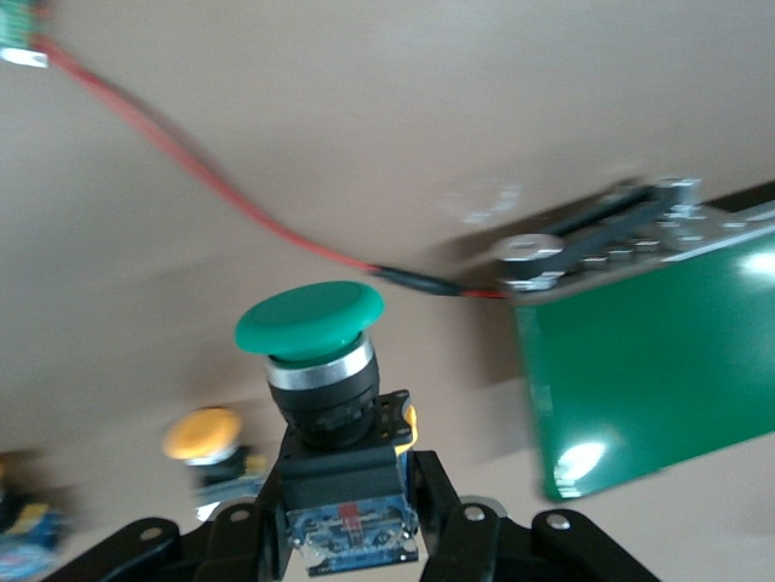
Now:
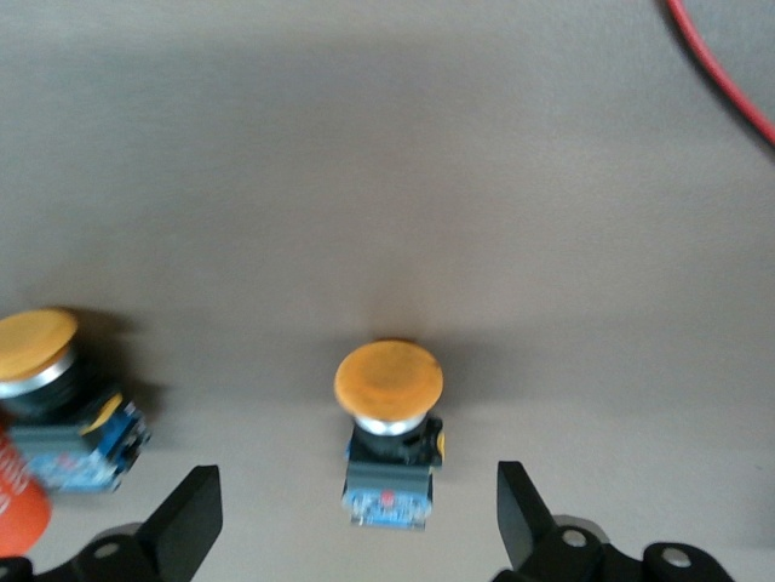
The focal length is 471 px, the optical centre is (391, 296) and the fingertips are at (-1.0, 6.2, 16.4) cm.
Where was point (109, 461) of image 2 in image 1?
[46, 548]
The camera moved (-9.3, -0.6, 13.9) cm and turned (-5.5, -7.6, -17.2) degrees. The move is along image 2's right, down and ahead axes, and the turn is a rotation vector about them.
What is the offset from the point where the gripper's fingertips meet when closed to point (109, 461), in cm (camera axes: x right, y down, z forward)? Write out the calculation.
Same point in image 1: (46, 548)
Lens distortion: small
Without the rotation = (46, 548) rotated by (5.5, 7.6, 17.2) degrees = (99, 385)
Shift in y = 385 - 461 = -76 px
Pixels from centre = 385 - 296 = 89 px
Depth = (focal length × move down - pixels from centre × move ahead) / shift = (471 × (-0.6) - 89 × 13.9) / (-76) = (-282.6 - 1237.1) / (-76) = -1519.7 / (-76) = 20.0 cm
Right of the camera ≈ -12.1 cm
Down from the camera ≈ 7.1 cm
From the fingertips = (right, down, depth) - fingertips = (-12.1, 7.1, 20.0) - (-1.0, 6.2, 16.4) = (-11.1, 0.9, 3.6) cm
Would the fingertips close on that exact spot? no
